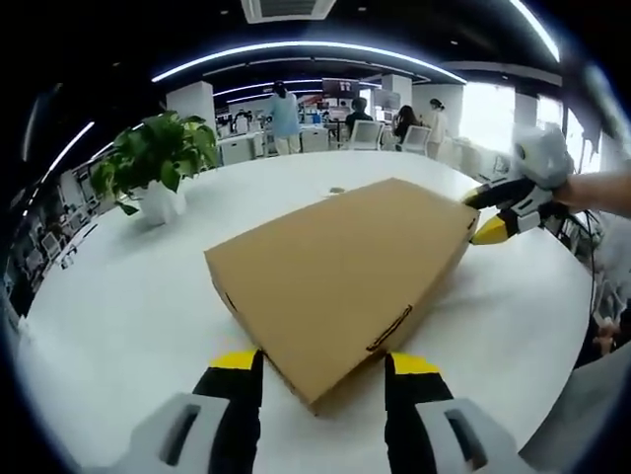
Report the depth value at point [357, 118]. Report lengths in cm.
216.2
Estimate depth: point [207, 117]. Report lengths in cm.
370.7
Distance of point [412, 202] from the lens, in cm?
21.0
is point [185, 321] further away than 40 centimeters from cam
no
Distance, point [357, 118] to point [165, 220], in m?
2.520
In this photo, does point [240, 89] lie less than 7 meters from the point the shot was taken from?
yes
